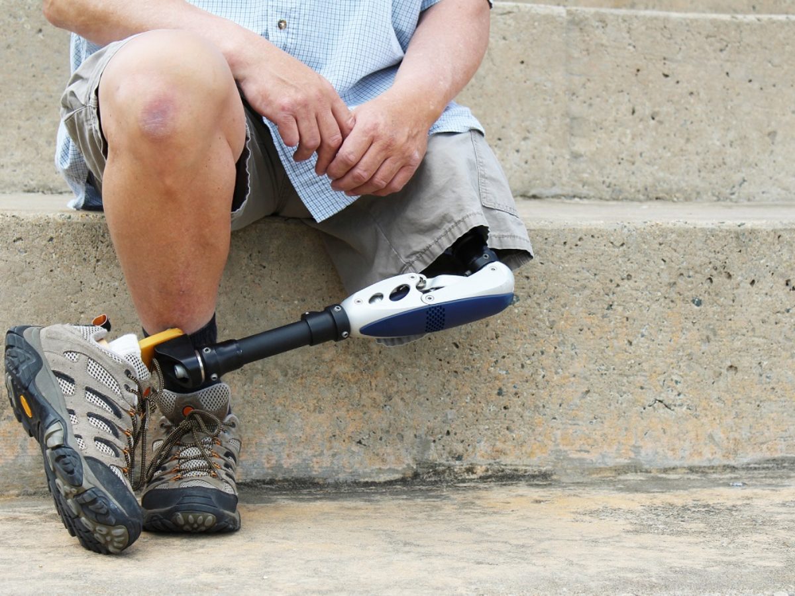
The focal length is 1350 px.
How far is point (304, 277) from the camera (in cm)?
176.0
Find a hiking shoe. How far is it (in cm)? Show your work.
Position in the image: (193, 464)
Edge pixels: (187, 531), (201, 389)
Size in pixels = sqrt((201 - 187)^2 + (531 - 389)^2) = 143 px
Physical size ≈ 16.2 cm
Distance = focal length * physical size / size in pixels = 1350 * 16.2 / 143 = 152.9 cm
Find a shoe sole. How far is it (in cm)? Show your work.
Position in the image: (61, 455)
Edge pixels: (5, 334), (114, 552)
Size in pixels = sqrt((114 - 5)^2 + (552 - 334)^2) = 244 px
Physical size ≈ 24.5 cm
Distance = focal length * physical size / size in pixels = 1350 * 24.5 / 244 = 135.6 cm
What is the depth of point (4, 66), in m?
2.127
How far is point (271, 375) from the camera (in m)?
1.741
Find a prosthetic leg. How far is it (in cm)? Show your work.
Position in the image: (354, 316)
Edge pixels: (147, 364), (513, 275)
Size in pixels = sqrt((513 - 147)^2 + (364 - 275)^2) = 377 px
Physical size ≈ 43.6 cm
Distance = focal length * physical size / size in pixels = 1350 * 43.6 / 377 = 156.1 cm
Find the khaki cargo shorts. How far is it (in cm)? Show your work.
Position in the image: (366, 221)
Edge pixels: (64, 122), (529, 240)
Size in pixels = sqrt((529 - 64)^2 + (240 - 122)^2) = 480 px
Physical size ≈ 58.2 cm
Distance = focal length * physical size / size in pixels = 1350 * 58.2 / 480 = 163.7 cm
